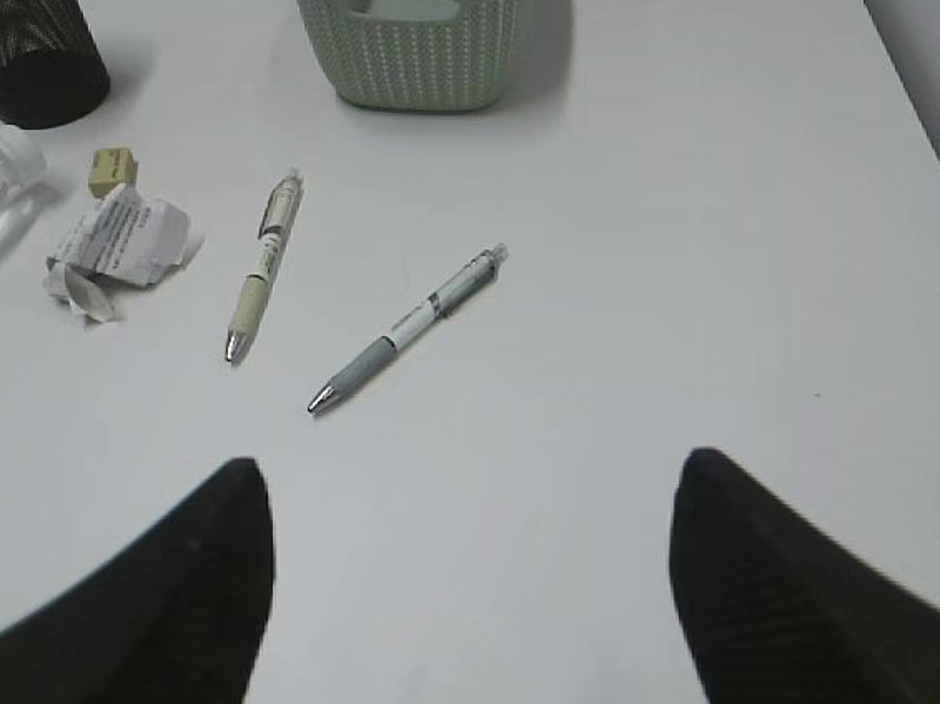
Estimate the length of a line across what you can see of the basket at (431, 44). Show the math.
Physical size ≈ 13.0 cm
Edge pixels: (311, 44), (523, 44)
Size in pixels = 523 − 311 = 212 px
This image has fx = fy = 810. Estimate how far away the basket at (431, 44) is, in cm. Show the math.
Depth = focal length × physical size ÷ size in pixels = 810 × 13.0 ÷ 212 = 49.7 cm
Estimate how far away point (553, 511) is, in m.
0.360
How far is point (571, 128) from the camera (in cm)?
52.2
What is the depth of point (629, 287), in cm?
44.0
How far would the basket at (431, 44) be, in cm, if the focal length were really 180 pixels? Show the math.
Depth = focal length × physical size ÷ size in pixels = 180 × 13.0 ÷ 212 = 11.0 cm
